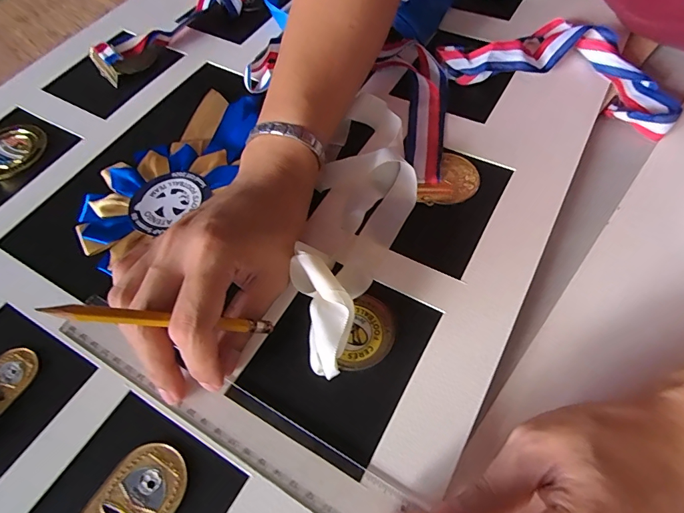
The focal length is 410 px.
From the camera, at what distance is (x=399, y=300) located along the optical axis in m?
0.259

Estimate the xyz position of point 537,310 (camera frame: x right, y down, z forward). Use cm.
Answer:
(12.7, 3.5, 26.6)

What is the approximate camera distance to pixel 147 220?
29.8 centimetres

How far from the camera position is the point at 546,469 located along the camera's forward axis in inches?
7.18

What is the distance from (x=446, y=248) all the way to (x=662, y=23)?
237mm

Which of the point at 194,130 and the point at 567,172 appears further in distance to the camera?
the point at 194,130

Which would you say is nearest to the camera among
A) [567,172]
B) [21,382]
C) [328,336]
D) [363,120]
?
[328,336]

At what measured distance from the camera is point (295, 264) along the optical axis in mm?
247

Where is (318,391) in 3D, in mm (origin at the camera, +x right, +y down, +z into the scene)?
(-13, 75, 229)

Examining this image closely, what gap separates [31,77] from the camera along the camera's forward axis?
0.406 meters

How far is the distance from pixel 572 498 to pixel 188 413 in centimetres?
18.9

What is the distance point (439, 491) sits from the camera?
203mm

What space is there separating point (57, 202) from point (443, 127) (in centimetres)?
31.3

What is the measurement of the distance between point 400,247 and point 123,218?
0.660 feet

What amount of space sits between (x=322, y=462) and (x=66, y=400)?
0.152 metres

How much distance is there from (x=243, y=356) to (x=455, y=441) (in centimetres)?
12.6

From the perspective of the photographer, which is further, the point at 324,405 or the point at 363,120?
the point at 363,120

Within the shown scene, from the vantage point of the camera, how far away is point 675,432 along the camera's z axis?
0.581 ft

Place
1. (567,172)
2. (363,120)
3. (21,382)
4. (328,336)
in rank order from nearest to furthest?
(328,336)
(21,382)
(567,172)
(363,120)

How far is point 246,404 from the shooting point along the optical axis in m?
0.230

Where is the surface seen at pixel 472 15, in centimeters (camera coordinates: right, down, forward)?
(13.5, -25.0, 42.4)

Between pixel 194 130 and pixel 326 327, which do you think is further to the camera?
pixel 194 130

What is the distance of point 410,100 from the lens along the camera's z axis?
1.180 ft
